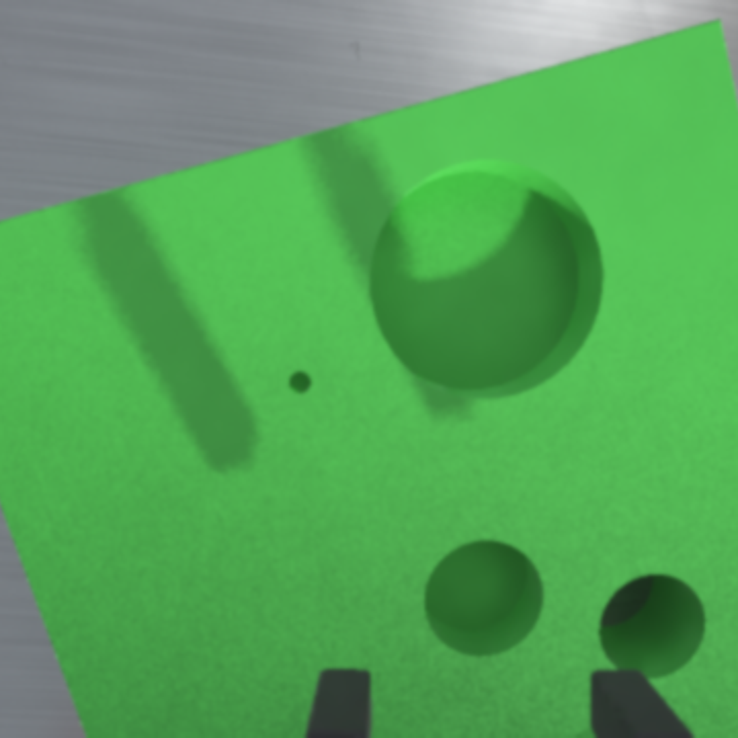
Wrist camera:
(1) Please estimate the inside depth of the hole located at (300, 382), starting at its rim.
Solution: 4 millimetres
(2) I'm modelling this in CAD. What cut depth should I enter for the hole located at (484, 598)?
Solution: 12 millimetres
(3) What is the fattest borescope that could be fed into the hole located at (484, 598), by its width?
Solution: 25 millimetres
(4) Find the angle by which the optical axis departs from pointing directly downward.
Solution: 8°
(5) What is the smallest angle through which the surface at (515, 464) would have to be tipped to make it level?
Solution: 0°
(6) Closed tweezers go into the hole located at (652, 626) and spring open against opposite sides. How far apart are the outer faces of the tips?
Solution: 23 millimetres
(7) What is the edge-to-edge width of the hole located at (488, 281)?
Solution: 46 millimetres
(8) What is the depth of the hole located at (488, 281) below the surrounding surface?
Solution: 13 millimetres
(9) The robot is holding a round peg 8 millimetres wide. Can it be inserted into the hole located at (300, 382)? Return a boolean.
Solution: false
